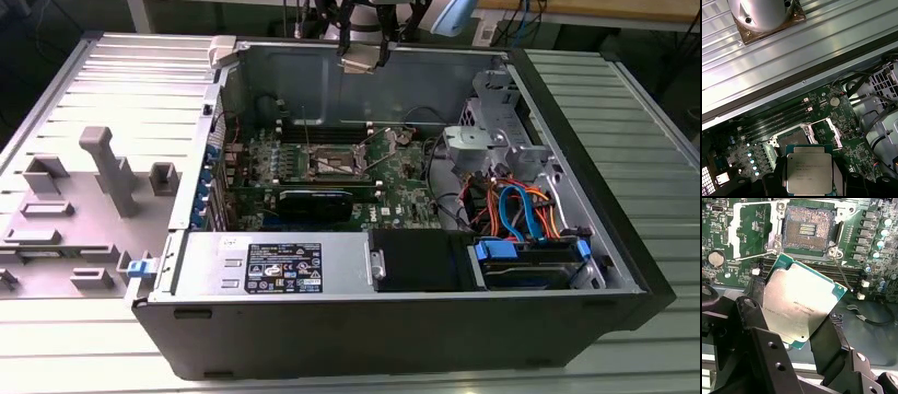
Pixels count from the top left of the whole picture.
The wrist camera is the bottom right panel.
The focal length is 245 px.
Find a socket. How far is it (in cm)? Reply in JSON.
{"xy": [809, 224], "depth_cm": 29.5}
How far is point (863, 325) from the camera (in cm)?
31.5
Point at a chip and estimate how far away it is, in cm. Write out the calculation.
Pixel: (804, 296)
Opposite edges: (765, 286), (823, 320)
Span in pixels = √((823 − 765)² + (320 − 286)²) = 67 px
Real span ≈ 4.1 cm
Distance = focal length × real span ÷ span in pixels = 245 × 4.1 ÷ 67 = 15.0 cm
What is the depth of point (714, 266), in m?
0.331
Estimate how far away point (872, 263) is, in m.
0.325
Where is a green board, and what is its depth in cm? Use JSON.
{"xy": [888, 247], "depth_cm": 31.1}
